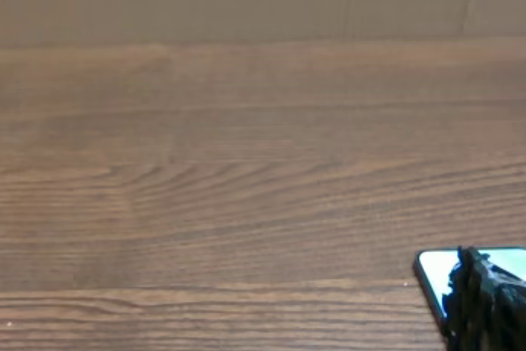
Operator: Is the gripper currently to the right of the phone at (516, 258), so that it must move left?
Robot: No.
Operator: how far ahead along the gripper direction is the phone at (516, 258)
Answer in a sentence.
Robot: The phone at (516, 258) is 160 millimeters ahead.
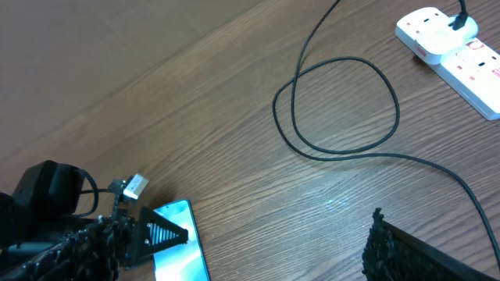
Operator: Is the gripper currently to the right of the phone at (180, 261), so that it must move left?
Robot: Yes.
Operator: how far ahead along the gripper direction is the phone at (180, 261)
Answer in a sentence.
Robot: The phone at (180, 261) is 221 millimeters ahead.
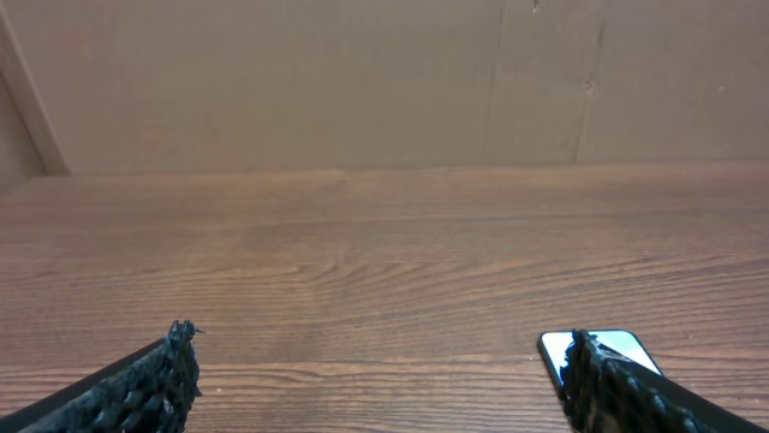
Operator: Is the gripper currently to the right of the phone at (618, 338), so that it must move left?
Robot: No.
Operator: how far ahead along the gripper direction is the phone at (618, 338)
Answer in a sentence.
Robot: The phone at (618, 338) is 160 millimeters ahead.
